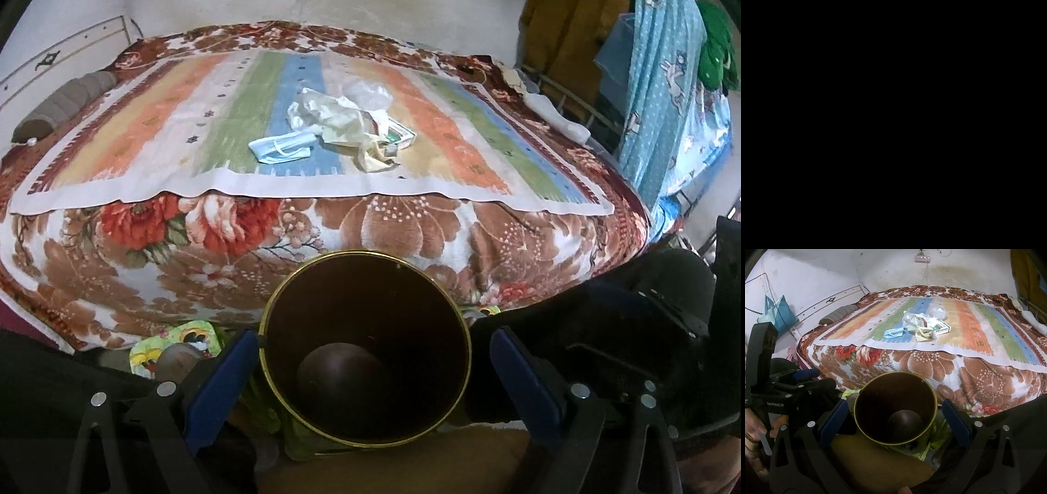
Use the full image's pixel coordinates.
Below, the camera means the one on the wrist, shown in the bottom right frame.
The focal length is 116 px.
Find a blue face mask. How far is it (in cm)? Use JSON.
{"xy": [894, 333], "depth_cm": 46.7}
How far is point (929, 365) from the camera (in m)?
0.340
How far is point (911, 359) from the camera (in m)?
0.364
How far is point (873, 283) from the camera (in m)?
1.329
